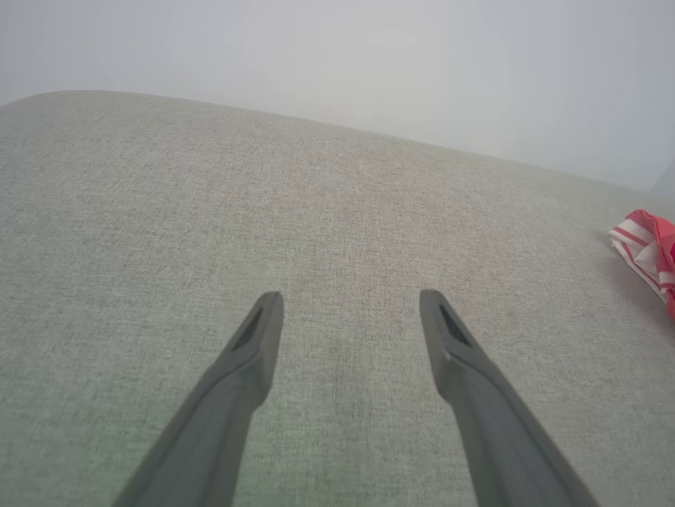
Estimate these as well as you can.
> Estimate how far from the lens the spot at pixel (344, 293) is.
19.7 cm
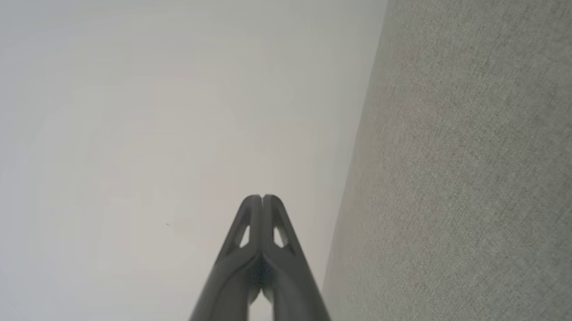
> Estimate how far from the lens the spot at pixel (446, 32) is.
21.5 cm
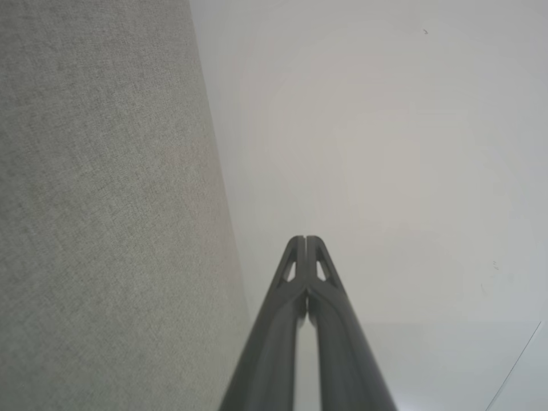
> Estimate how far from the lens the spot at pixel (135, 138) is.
22.0 cm
